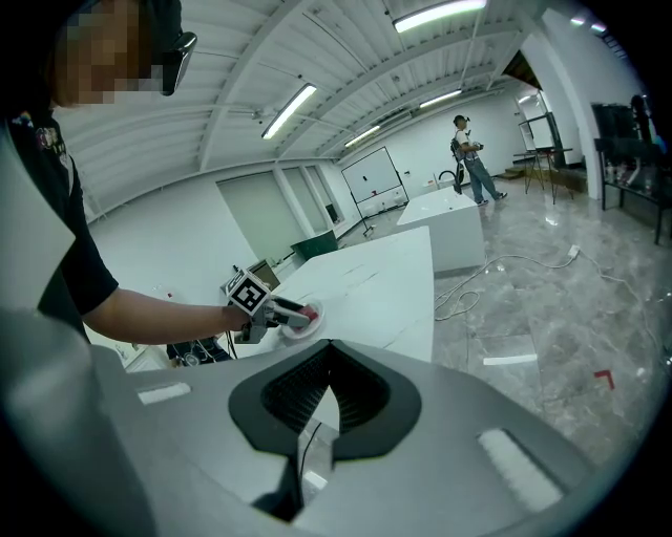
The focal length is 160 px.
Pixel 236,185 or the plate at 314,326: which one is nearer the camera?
The plate at 314,326
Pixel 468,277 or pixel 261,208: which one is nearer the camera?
Pixel 468,277
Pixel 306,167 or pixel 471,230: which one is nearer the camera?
Pixel 471,230
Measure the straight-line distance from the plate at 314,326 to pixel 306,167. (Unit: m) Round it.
5.4 m
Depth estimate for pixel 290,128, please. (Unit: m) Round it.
2.8 m
